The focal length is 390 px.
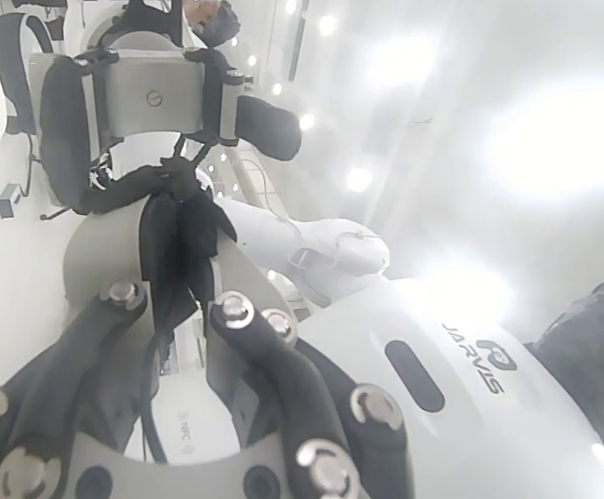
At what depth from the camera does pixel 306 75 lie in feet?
19.916

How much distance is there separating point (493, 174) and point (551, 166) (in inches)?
18.52

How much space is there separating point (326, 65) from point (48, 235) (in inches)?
180.08

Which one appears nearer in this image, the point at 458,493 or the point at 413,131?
the point at 458,493

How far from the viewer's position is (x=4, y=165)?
2030 millimetres

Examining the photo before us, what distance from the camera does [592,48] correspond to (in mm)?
3770

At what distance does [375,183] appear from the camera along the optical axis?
559.5 centimetres

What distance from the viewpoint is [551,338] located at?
1.937ft

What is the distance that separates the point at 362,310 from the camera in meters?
0.490

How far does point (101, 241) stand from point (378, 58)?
18.481 ft

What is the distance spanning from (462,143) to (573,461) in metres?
4.673

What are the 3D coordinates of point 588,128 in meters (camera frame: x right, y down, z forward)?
(2.216, -1.036, 3.925)

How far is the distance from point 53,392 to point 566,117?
4.652 meters

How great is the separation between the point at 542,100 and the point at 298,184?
3215 mm

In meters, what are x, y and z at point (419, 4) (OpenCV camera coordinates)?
(1.219, -2.726, 4.614)

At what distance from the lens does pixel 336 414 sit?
3.08 inches

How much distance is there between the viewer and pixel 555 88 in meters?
4.007

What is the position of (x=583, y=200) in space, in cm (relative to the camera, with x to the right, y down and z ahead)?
(222.1, -46.3, 407.4)

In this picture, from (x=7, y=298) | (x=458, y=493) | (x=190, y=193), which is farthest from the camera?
(x=7, y=298)

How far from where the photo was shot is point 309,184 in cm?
644.9

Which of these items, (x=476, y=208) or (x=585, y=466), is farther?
(x=476, y=208)

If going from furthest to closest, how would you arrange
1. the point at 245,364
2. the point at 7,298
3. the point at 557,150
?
the point at 557,150, the point at 7,298, the point at 245,364

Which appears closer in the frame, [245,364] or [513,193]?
[245,364]
